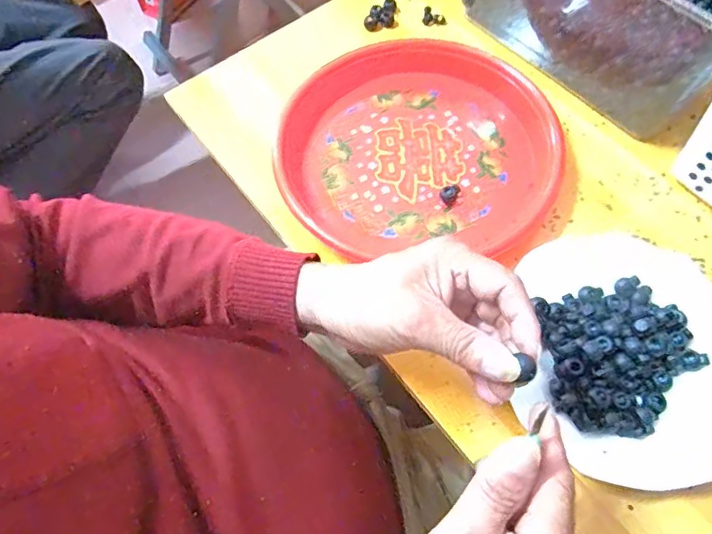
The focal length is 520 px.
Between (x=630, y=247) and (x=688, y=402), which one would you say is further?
(x=630, y=247)

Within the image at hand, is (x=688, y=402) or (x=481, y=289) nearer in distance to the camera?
(x=481, y=289)

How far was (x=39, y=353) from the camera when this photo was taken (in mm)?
224

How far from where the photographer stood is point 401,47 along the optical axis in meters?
0.516

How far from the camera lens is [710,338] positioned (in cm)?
39.1

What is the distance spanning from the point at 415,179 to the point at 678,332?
0.800 feet

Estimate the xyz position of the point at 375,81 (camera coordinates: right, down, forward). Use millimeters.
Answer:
(20, -189, 529)

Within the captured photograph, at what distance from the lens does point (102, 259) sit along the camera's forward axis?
1.083ft

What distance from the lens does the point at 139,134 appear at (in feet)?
4.793

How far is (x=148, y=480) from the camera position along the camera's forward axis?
23.9 cm

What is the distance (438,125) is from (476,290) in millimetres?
260

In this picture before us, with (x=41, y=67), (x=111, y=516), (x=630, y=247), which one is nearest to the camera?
(x=111, y=516)

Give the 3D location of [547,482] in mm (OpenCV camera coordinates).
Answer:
(95, 106, 256)

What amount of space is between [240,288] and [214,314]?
32mm

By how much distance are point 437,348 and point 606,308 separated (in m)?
0.187

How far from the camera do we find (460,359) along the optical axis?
0.283 meters

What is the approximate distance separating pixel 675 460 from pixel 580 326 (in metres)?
0.107

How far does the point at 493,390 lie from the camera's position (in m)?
0.297

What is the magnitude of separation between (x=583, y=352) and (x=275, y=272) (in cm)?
22.6

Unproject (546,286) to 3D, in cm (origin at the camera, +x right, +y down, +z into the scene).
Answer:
(15.1, 1.6, 41.1)

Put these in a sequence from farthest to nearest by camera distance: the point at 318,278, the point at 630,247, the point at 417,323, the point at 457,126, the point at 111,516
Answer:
the point at 457,126 → the point at 630,247 → the point at 318,278 → the point at 417,323 → the point at 111,516

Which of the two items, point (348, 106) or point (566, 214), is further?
point (348, 106)

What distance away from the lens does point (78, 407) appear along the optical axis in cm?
22.5
